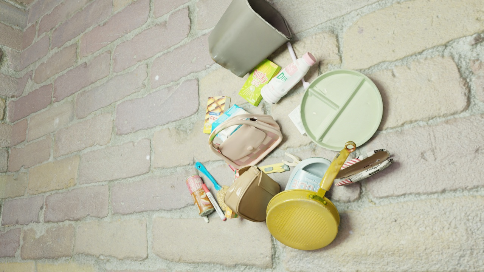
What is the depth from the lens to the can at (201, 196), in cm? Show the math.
Opposite edges: (189, 176), (207, 217)
True span parallel to the image plane ≈ 15.8 cm
Apparent span = √((207 - 189)² + (217 - 176)²) = 45 px
Focal length ≈ 350 px
Distance from the camera = focal length · true span / apparent span = 350 · 15.8 / 45 = 122.9 cm
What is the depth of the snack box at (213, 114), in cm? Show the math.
Opposite edges: (214, 96), (208, 134)
True span parallel to the image plane ≈ 14.0 cm
Apparent span = √((214 - 208)² + (134 - 96)²) = 38 px
Distance from the camera = focal length · true span / apparent span = 350 · 14.0 / 38 = 128.9 cm
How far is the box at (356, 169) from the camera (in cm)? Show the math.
Opposite edges: (335, 184), (391, 158)
True span parallel to the image plane ≈ 16.4 cm
Apparent span = √((391 - 335)² + (184 - 158)²) = 62 px
Distance from the camera = focal length · true span / apparent span = 350 · 16.4 / 62 = 92.6 cm
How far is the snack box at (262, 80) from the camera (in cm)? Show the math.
Opposite edges: (272, 61), (247, 101)
True span parallel to the image plane ≈ 16.1 cm
Apparent span = √((272 - 247)² + (101 - 61)²) = 47 px
Distance from the camera = focal length · true span / apparent span = 350 · 16.1 / 47 = 119.9 cm
